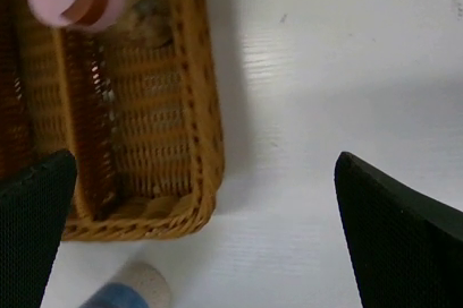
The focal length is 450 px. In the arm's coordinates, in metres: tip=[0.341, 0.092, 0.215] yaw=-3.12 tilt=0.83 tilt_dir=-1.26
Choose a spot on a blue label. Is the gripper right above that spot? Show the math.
Blue label: at (116, 306)
Going straight down, the gripper lands at: (294, 105)
Error right in the picture ≈ -0.120 m
Error up in the picture ≈ -0.147 m
Picture right, in the arm's axes = (cos(yaw), sin(yaw)) = (cos(-3.12), sin(-3.12)) = (-1.000, -0.022)
Picture up, in the arm's axes = (-sin(yaw), cos(yaw)) = (0.022, -1.000)
Move = error right × picture right + error up × picture up = -0.120 × (-1.000, -0.022) + (-0.147) × (0.022, -1.000) = (0.117, 0.150) m
New position = tip + move = (0.341, 0.092) + (0.117, 0.150) = (0.458, 0.242) m
Length of the move = √(0.117² + 0.150²) = 0.190 m
Lined up (within 0.02 m)? 0.190 ≥ 0.02, so no
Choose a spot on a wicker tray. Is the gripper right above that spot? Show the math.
Wicker tray: at (134, 111)
Going straight down, the gripper lands at: (294, 105)
Error right in the picture ≈ -0.129 m
Error up in the picture ≈ -0.007 m
Picture right, in the arm's axes = (cos(yaw), sin(yaw)) = (cos(-3.12), sin(-3.12)) = (-1.000, -0.022)
Picture up, in the arm's axes = (-sin(yaw), cos(yaw)) = (0.022, -1.000)
Move = error right × picture right + error up × picture up = -0.129 × (-1.000, -0.022) + (-0.007) × (0.022, -1.000) = (0.129, 0.010) m
New position = tip + move = (0.341, 0.092) + (0.129, 0.010) = (0.470, 0.102) m
Length of the move = √(0.129² + 0.010²) = 0.129 m
Lined up (within 0.02 m)? 0.129 ≥ 0.02, so no
